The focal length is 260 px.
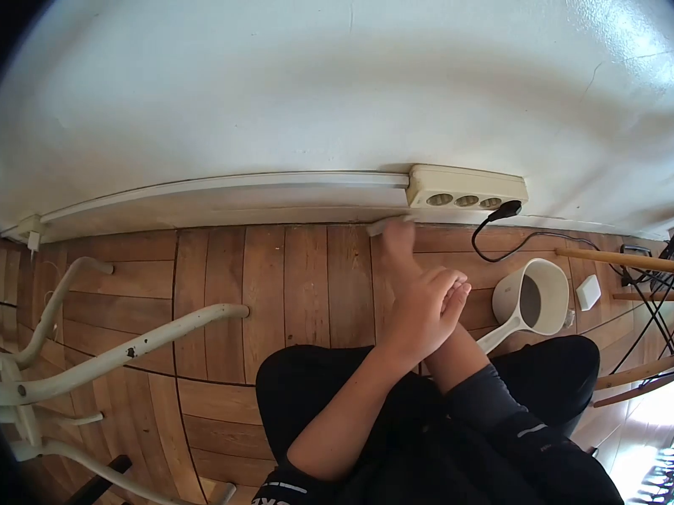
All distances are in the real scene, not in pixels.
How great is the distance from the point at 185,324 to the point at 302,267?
0.813 feet

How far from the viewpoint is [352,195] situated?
0.40m

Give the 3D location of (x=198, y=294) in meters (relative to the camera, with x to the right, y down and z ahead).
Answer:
(-0.276, 0.080, 0.458)

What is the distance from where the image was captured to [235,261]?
480mm

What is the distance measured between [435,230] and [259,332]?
1.318 feet

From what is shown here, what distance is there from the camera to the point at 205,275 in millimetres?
470

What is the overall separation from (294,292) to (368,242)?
171 mm

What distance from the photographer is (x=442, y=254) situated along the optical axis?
19.87 inches

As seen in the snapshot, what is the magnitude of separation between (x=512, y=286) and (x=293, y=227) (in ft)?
1.45

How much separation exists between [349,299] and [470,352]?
248 mm

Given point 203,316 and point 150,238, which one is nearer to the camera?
point 203,316

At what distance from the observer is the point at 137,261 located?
47.0 cm

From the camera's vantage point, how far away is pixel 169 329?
270 millimetres

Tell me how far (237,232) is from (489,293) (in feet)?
1.76

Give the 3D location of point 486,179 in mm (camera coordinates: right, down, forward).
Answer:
(210, -106, 316)

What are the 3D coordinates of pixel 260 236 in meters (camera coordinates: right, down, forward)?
(-0.151, -0.032, 0.496)

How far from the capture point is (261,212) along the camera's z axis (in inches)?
18.14

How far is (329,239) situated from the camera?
503 millimetres

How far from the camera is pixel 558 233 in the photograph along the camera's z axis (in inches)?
20.37
